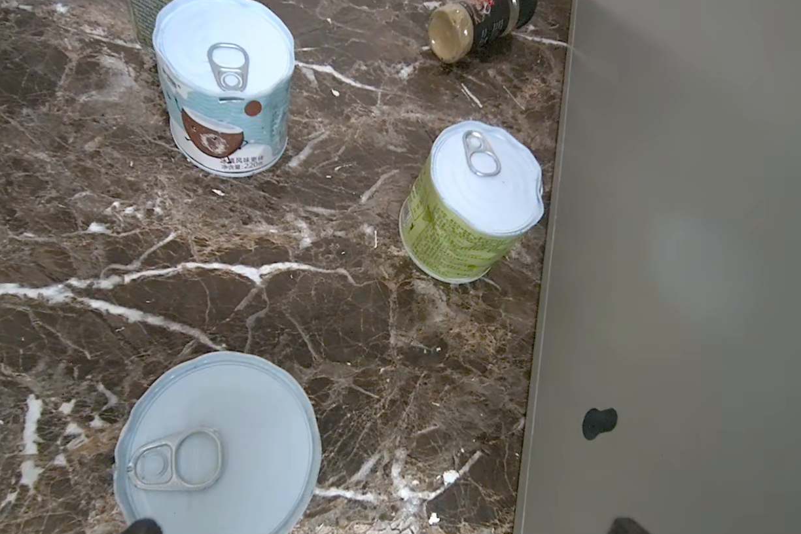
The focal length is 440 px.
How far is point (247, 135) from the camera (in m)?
0.257
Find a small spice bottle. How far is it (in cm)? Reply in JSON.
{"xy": [498, 9], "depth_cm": 36.9}
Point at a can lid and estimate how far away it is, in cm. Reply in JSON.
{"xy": [218, 448], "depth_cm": 17.0}
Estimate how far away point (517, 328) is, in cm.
29.9
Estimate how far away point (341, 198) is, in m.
0.300
